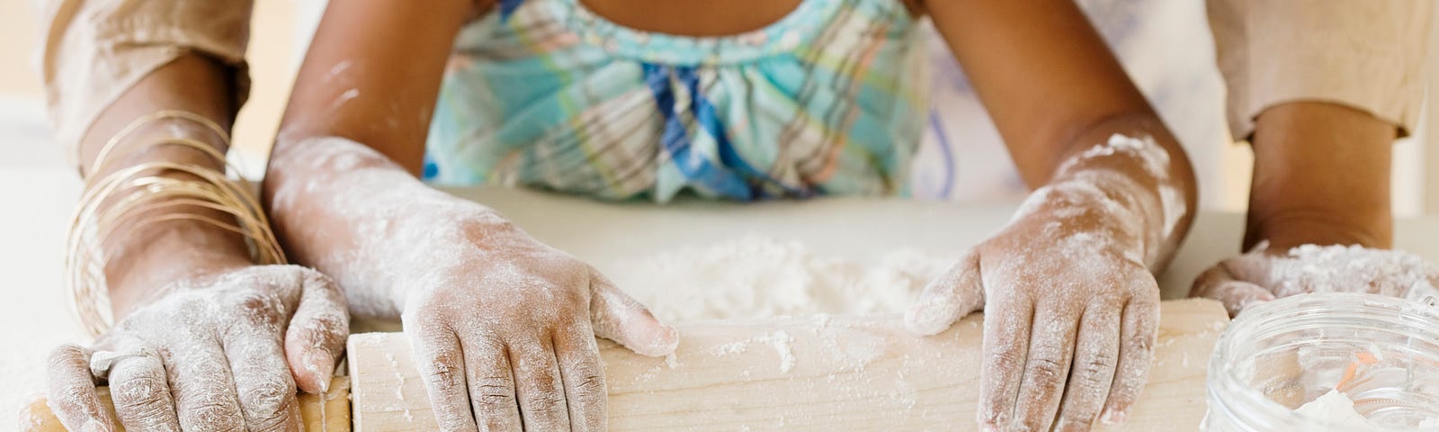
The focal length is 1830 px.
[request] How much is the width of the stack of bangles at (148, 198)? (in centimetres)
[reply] 8.0 cm
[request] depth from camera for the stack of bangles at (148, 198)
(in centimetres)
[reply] 77.9 cm
